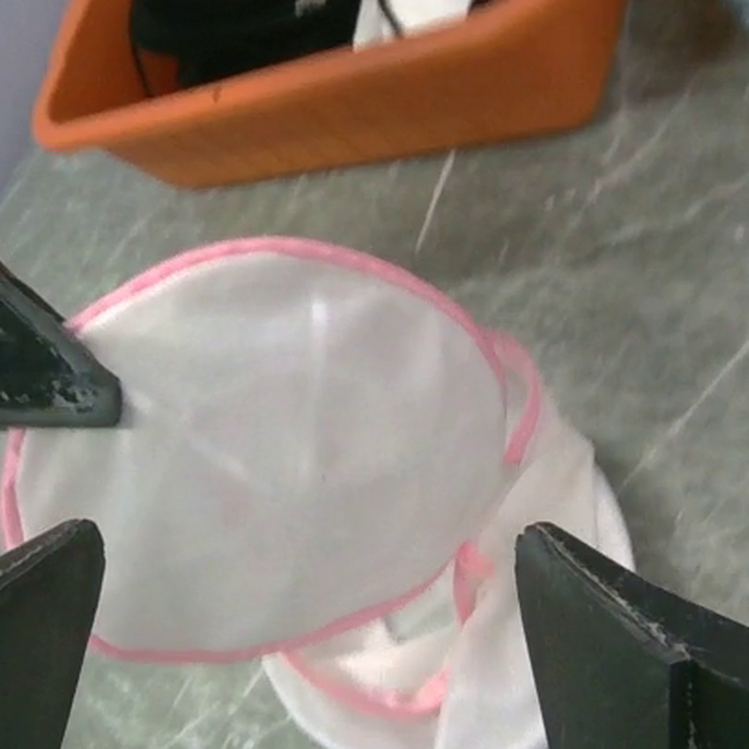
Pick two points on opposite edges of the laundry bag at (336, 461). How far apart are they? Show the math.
Actual span ~ 13.8 cm
Edges: (245, 659), (419, 281)
Span in the image = sqrt((419 - 245)**2 + (659 - 281)**2) = 416 px
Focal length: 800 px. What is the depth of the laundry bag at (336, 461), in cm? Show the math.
Depth = focal length * actual span / span in the image = 800 * 13.8 / 416 = 26.5 cm
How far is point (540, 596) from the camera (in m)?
0.129
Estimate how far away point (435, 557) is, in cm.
28.0
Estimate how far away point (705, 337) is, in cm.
32.8
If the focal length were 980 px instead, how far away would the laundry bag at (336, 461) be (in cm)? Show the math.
Depth = focal length * actual span / span in the image = 980 * 13.8 / 416 = 32.5 cm
